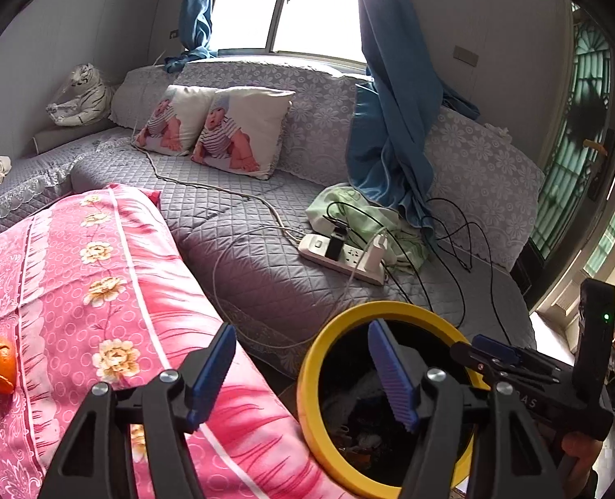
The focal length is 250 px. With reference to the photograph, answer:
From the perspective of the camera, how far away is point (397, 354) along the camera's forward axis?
93 millimetres

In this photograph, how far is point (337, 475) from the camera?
156mm

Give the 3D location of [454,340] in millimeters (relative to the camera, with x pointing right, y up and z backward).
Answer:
(221, -132, -315)

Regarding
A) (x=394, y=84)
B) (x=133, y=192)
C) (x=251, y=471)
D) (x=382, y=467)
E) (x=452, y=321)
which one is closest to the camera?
(x=251, y=471)

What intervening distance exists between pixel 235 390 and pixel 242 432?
44mm

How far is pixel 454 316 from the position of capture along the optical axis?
0.497 m

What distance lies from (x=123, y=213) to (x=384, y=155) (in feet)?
2.359

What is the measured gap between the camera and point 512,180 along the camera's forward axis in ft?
2.300

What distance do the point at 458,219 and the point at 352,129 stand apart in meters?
0.499

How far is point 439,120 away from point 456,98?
0.712 ft

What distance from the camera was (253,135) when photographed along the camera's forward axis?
2.842 ft

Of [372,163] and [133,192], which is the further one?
[372,163]

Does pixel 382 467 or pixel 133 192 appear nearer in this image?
pixel 382 467

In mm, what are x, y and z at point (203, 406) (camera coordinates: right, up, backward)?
(-37, -55, -72)

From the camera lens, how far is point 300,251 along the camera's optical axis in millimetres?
547

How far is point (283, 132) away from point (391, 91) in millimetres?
437

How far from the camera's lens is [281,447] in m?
0.159

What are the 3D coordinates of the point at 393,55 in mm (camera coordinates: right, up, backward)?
(305, 692, -663)

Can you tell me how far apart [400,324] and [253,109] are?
0.890m

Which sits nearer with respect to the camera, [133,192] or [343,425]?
[343,425]

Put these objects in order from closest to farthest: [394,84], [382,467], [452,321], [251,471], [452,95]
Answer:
[251,471], [382,467], [452,321], [394,84], [452,95]

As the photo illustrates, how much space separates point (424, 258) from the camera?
26.39 inches

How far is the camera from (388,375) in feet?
0.299
